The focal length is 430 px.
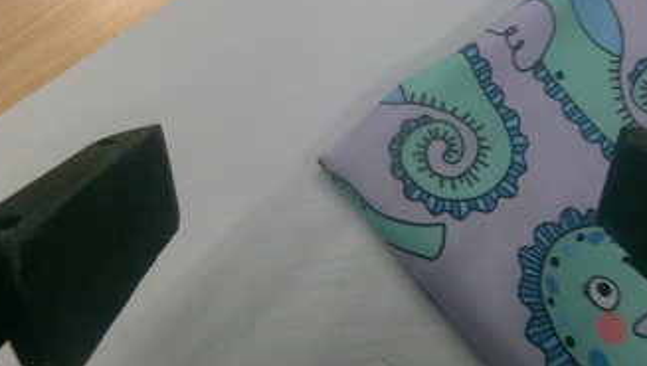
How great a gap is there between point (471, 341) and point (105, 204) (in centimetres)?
10.3

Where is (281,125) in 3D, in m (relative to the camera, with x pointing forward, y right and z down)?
(0.146, -0.014, -0.019)

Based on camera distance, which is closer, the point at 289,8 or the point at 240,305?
the point at 240,305

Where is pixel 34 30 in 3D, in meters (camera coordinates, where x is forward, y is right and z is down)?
(0.188, -0.120, -0.064)

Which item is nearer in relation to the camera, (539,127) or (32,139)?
(539,127)

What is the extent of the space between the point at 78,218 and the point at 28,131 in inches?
4.22

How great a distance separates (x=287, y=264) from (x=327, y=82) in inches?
2.52

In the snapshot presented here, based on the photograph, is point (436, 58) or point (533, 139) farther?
point (436, 58)

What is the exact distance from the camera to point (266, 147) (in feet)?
0.473

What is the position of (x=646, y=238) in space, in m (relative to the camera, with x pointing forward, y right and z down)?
(0.073, 0.058, 0.010)

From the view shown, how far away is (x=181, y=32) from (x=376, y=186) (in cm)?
9.4

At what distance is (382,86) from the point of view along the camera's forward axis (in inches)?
5.88

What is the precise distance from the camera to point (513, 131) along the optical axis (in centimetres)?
12.6

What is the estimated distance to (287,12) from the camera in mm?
160

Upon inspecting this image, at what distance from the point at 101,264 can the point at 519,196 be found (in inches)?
4.12

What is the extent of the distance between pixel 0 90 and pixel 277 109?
117mm

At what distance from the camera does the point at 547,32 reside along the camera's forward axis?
0.131 meters

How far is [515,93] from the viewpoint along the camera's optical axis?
129 mm

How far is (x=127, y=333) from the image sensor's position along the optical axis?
0.128 meters

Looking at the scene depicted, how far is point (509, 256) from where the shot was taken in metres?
0.114

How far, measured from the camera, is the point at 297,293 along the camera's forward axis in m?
0.129
